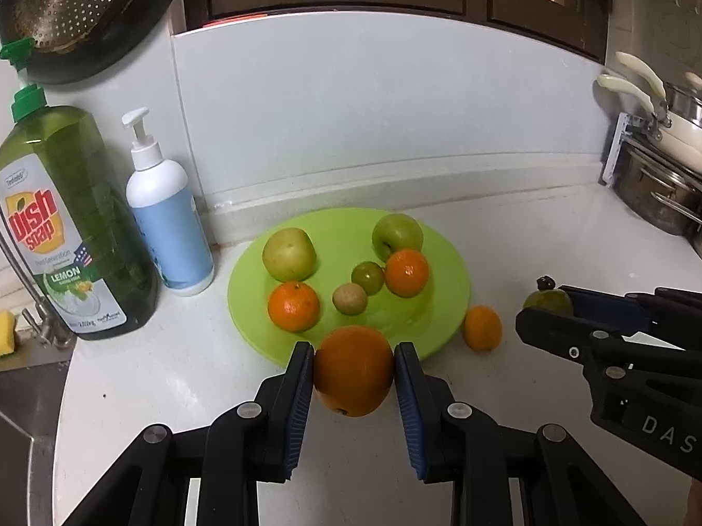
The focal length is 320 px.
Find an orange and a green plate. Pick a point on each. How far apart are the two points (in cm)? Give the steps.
Orange: pixel (353, 370), depth ~ 10.6 cm
Green plate: pixel (441, 322), depth ~ 24.6 cm
Difference in the image plane ~ 7.1 cm
Depth difference = 24.6 - 10.6 = 14.0 cm
Distance = sqrt(difference in the image plane**2 + depth difference**2) = sqrt(7.1**2 + 14.0**2) = 15.7 cm
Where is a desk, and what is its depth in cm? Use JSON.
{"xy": [149, 385], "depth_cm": 21.8}
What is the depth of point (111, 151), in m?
0.252
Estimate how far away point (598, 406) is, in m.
0.067
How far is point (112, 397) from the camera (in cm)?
20.4
